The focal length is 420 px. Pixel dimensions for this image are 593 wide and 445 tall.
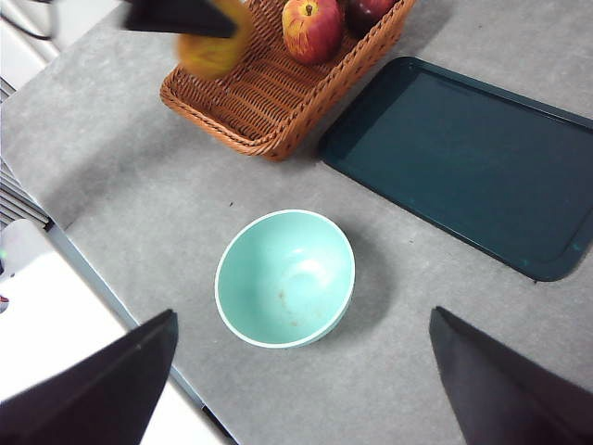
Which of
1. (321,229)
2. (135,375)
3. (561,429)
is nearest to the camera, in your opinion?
(561,429)

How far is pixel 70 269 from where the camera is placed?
1.561 feet

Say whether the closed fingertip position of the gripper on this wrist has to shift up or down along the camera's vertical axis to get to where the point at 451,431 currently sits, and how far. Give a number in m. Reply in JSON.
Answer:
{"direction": "down", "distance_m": 0.123}

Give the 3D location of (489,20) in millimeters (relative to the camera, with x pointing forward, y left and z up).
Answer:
(482, -213, 230)

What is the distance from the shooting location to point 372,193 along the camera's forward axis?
16.46 inches

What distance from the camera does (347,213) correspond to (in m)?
0.42

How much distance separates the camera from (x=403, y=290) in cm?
36.3

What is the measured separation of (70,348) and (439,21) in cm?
54.8

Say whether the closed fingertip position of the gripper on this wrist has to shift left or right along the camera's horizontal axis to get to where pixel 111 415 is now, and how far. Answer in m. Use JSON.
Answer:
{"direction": "left", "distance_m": 0.041}

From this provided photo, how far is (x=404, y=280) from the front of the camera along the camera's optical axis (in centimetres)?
36.8

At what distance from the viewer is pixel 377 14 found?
45.6 cm

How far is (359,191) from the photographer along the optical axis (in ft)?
1.39

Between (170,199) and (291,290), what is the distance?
0.642 feet

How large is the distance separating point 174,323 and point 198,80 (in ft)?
1.49

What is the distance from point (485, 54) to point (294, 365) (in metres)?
0.38

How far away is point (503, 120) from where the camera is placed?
1.350 feet

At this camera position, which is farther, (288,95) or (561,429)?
(288,95)

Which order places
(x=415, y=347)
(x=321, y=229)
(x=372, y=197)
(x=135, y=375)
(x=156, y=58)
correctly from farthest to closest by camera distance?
(x=156, y=58) → (x=372, y=197) → (x=321, y=229) → (x=415, y=347) → (x=135, y=375)

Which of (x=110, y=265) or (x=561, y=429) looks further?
(x=110, y=265)

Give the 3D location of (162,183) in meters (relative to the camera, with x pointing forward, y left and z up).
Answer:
(0.504, 0.170, 0.046)

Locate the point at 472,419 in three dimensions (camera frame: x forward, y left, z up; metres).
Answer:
(0.099, -0.040, -0.047)

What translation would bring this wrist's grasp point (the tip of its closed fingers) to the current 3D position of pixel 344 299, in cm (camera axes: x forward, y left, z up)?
(20.2, -3.0, -3.2)

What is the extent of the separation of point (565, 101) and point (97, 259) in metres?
0.52

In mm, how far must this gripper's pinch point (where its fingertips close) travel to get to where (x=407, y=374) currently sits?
241

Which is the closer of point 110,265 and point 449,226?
point 449,226

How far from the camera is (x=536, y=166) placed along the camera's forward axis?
379mm

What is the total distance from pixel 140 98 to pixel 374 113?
0.34 meters
